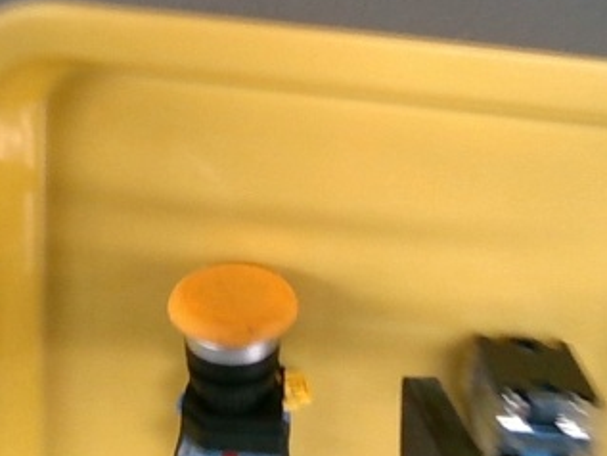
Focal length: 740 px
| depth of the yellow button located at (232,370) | 22.3 centimeters |
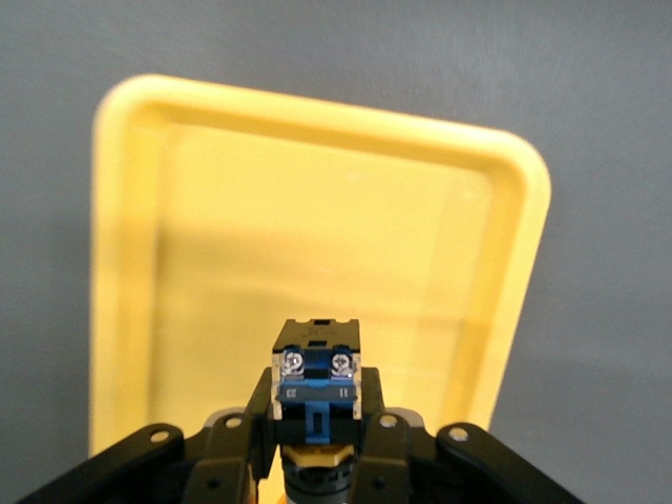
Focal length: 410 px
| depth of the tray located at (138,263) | 26.4 centimeters |
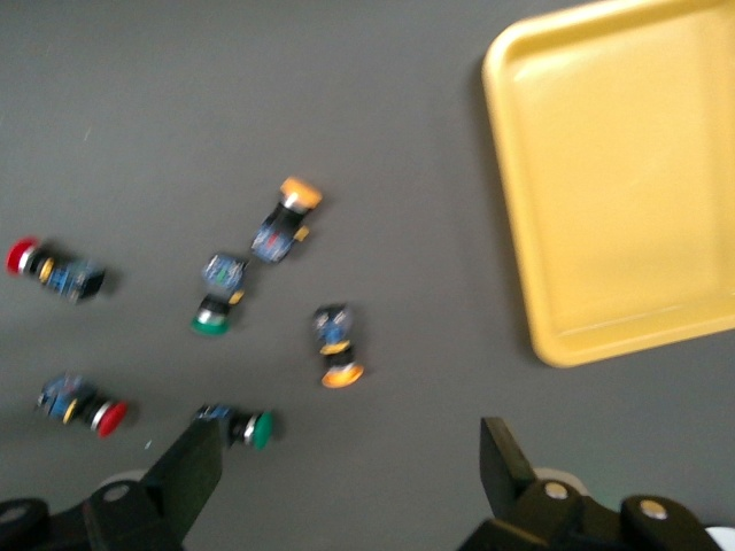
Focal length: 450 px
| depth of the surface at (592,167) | 43.9 centimeters |
